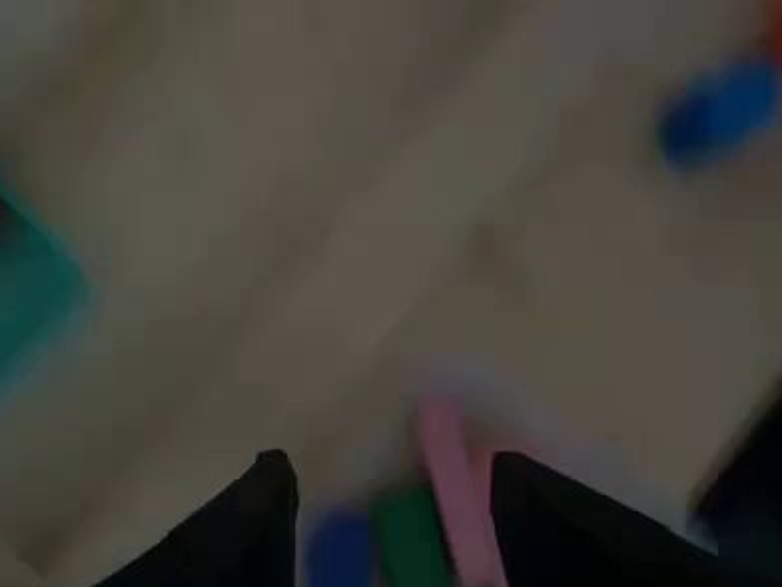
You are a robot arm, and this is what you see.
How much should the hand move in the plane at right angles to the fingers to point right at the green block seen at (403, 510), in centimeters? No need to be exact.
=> Right 2 centimetres and down 9 centimetres
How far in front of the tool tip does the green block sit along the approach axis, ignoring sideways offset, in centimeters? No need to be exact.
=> 13 centimetres
